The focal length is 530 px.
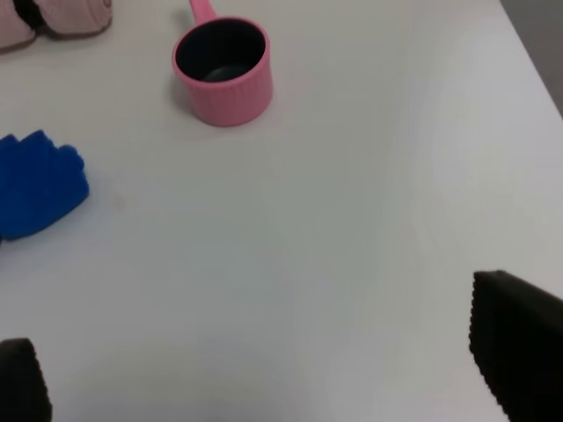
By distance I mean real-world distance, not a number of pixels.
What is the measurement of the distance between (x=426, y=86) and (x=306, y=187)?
161 mm

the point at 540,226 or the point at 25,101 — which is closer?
the point at 540,226

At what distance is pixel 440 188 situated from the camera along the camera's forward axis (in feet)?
1.336

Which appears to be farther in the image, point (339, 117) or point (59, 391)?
point (339, 117)

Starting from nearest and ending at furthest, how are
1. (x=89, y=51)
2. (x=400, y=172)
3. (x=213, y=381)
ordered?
(x=213, y=381)
(x=400, y=172)
(x=89, y=51)

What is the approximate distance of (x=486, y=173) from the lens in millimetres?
413

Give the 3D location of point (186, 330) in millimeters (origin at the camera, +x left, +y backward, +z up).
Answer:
(61, -349, -76)

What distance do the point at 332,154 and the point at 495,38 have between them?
0.221 m

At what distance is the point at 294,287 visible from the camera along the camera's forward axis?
0.363 meters

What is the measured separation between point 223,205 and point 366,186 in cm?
11.2

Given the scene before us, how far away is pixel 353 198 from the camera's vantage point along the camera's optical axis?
1.340ft

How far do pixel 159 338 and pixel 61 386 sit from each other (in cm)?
6.4

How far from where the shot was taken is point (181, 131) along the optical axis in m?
0.471

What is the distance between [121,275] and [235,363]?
10.9 cm

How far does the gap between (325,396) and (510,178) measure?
0.727ft

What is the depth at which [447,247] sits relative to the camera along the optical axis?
0.374 metres

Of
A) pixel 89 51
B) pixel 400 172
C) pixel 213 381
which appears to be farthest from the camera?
pixel 89 51

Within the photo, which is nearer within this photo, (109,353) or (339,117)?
(109,353)

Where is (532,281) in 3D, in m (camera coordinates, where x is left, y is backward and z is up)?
(-0.166, -0.352, -0.044)

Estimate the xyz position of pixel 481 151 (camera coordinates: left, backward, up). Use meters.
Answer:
(-0.162, -0.428, 0.050)

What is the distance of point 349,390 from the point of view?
31.6 cm

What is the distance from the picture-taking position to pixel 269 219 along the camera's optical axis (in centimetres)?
40.2

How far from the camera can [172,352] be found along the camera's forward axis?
1.116ft
